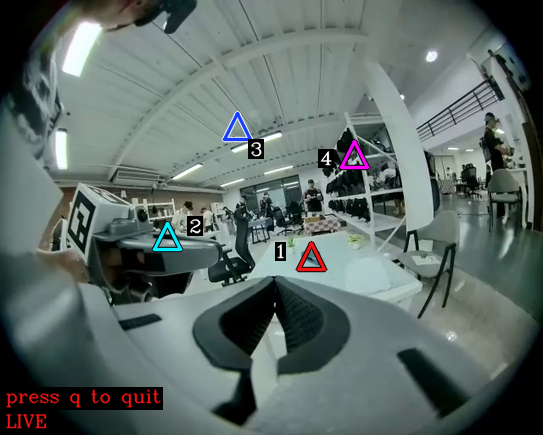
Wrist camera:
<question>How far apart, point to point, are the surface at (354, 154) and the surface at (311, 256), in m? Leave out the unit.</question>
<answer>1.66</answer>
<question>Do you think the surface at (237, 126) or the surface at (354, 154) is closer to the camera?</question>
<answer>surface at (354, 154)</answer>
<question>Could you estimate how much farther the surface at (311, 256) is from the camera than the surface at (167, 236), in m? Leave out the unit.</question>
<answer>0.45</answer>
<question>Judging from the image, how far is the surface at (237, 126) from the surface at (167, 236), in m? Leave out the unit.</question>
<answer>2.97</answer>
